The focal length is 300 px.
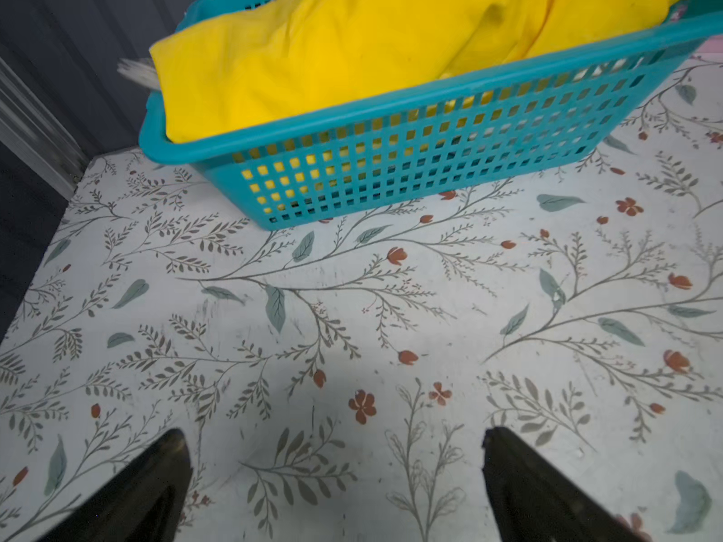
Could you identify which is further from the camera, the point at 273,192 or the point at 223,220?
the point at 223,220

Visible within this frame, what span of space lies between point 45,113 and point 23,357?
11.89 inches

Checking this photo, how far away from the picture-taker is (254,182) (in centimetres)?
19.9

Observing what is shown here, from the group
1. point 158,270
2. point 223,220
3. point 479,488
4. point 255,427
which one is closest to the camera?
point 479,488

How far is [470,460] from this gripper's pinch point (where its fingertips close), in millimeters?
103

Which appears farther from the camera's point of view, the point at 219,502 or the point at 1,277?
the point at 1,277

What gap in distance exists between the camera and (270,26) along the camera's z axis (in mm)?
171

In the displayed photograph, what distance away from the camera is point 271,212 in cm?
23.1

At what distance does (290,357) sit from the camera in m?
0.20

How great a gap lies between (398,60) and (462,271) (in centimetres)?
13.1

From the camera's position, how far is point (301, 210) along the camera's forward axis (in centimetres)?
23.8

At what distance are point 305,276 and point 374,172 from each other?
0.09 meters

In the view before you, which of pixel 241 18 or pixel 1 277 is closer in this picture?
pixel 241 18

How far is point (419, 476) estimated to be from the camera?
6.36 inches

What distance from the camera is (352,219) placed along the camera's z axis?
258mm

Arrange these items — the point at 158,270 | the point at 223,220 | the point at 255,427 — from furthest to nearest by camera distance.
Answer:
the point at 223,220 → the point at 158,270 → the point at 255,427

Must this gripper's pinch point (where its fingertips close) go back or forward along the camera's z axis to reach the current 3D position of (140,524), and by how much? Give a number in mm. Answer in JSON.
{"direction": "back", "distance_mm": 23}

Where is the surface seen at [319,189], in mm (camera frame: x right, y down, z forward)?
(-32, -56, 221)

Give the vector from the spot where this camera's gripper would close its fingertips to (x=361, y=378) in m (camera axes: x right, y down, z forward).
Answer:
(0.008, 0.012, 0.094)

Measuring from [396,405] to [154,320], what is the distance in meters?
0.19

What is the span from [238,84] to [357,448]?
20.3 cm

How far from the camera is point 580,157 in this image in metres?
0.26

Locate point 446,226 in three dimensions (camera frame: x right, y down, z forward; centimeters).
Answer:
(6.5, -3.3, 24.5)

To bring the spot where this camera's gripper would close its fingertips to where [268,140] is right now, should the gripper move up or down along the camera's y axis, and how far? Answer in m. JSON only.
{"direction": "up", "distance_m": 0.116}

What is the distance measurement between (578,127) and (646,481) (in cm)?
19.8

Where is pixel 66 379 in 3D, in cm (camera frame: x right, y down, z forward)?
(-21.5, 7.4, 20.2)

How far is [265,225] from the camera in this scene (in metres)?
0.24
